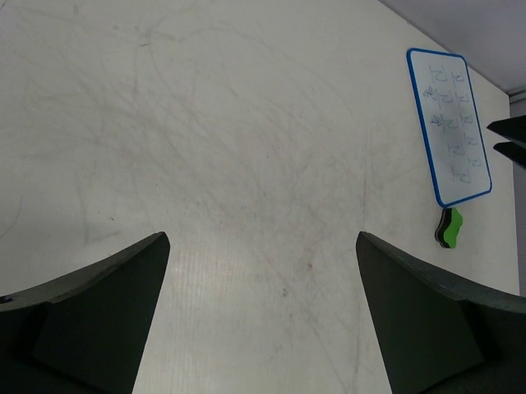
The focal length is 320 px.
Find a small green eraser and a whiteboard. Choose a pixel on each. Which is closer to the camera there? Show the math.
Small green eraser: pixel (452, 221), depth ≈ 56.0 cm
Whiteboard: pixel (459, 167), depth ≈ 61.7 cm
Compare the depths: 56.0 < 61.7
Closer: small green eraser
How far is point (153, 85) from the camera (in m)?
0.34
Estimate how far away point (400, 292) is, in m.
0.10
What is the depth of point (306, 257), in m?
0.41
